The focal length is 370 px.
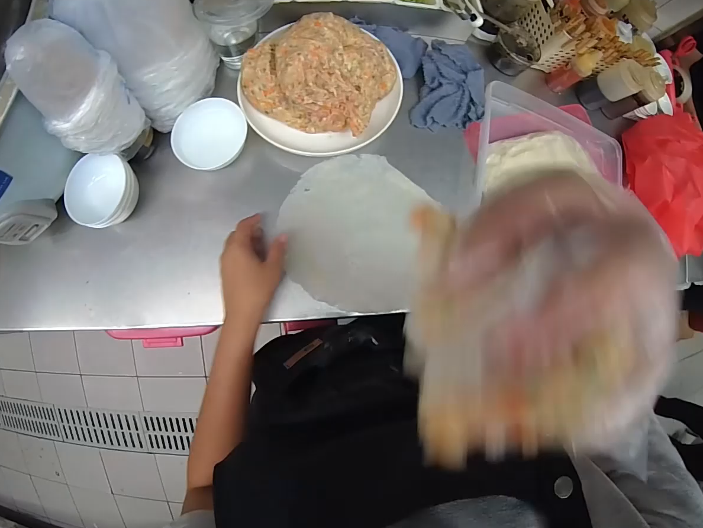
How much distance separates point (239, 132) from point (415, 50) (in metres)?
0.31

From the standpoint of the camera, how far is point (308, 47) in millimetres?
400

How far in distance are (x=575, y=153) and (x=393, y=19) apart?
367 millimetres

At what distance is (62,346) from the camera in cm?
119.0

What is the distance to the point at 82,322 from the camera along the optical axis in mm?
463

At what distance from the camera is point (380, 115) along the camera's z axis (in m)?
0.51

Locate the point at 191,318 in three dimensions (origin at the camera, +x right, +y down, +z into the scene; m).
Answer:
(-0.227, 0.075, 0.479)

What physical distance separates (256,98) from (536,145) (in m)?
0.42

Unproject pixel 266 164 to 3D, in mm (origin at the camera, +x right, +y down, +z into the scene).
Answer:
(-126, -150, 522)

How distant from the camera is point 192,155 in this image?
0.45 metres

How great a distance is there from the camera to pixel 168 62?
356mm

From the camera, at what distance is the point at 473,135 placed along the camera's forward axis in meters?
0.53

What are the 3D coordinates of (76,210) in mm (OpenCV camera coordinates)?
(-382, -82, 400)

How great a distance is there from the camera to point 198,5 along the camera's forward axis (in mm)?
347

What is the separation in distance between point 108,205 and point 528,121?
66.9 cm

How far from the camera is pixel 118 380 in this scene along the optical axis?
3.975 ft
